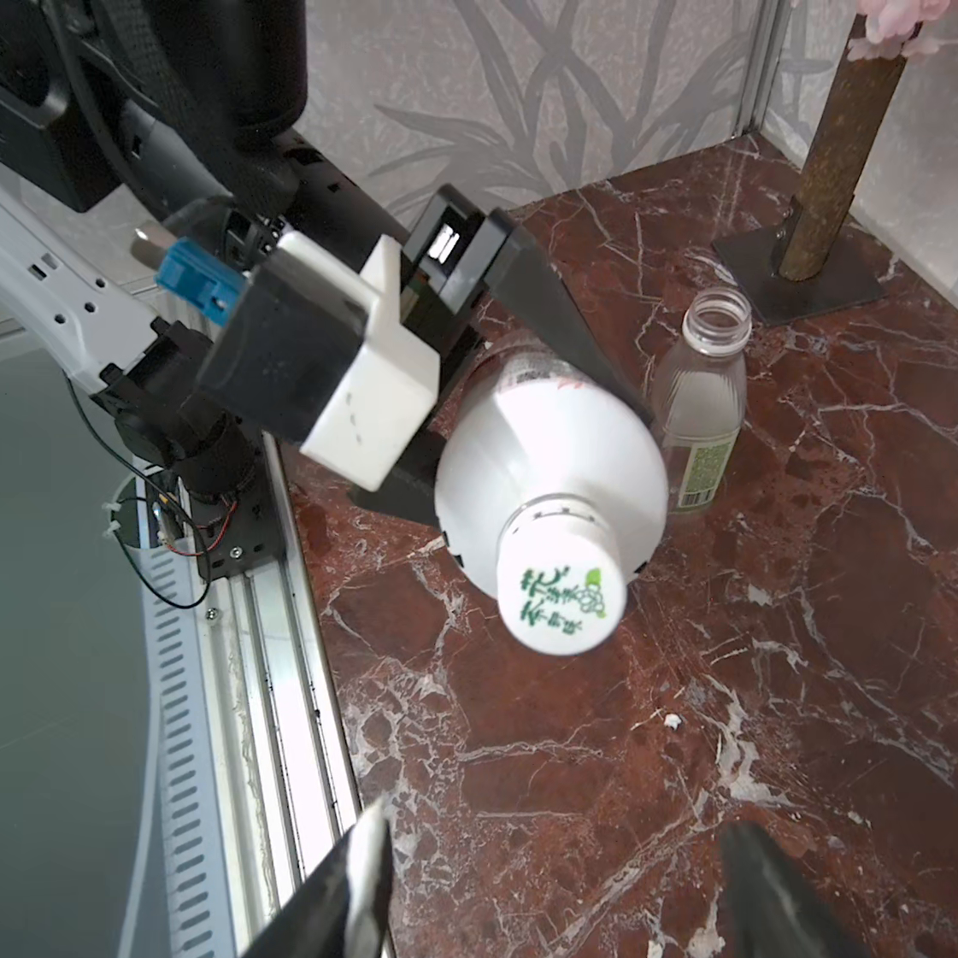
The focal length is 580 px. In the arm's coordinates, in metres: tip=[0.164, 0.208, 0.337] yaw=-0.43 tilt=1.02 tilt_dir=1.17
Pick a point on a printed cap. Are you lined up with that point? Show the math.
Printed cap: pixel (559, 598)
Where the gripper would land if lowered straight down: (571, 887)
Offset right in the picture ≈ 0.001 m
Offset up in the picture ≈ 0.047 m
Picture right, in the arm's axes = (cos(yaw), sin(yaw)) = (cos(-0.43), sin(-0.43)) = (0.909, -0.417)
Picture up, in the arm's axes = (-sin(yaw), cos(yaw)) = (0.417, 0.909)
Move = offset right × picture right + offset up × picture up = 0.001 × (0.909, -0.417) + 0.047 × (0.417, 0.909) = (0.021, 0.042) m
Target = tip + move = (0.164, 0.208) + (0.021, 0.042) = (0.185, 0.250) m
Length of the move = √(0.021² + 0.042²) = 0.047 m
Lined up (within 0.02 m)? 0.047 ≥ 0.02, so no
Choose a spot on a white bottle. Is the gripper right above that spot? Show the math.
White bottle: pixel (548, 454)
Where the gripper would land if lowered straight down: (571, 887)
Offset right in the picture ≈ -0.003 m
Offset up in the picture ≈ 0.091 m
Picture right, in the arm's axes = (cos(yaw), sin(yaw)) = (cos(-0.43), sin(-0.43)) = (0.909, -0.417)
Picture up, in the arm's axes = (-sin(yaw), cos(yaw)) = (0.417, 0.909)
Move = offset right × picture right + offset up × picture up = -0.003 × (0.909, -0.417) + 0.091 × (0.417, 0.909) = (0.035, 0.084) m
Target = tip + move = (0.164, 0.208) + (0.035, 0.084) = (0.199, 0.292) m
Length of the move = √(0.035² + 0.084²) = 0.091 m
Lined up (within 0.02 m)? 0.091 ≥ 0.02, so no
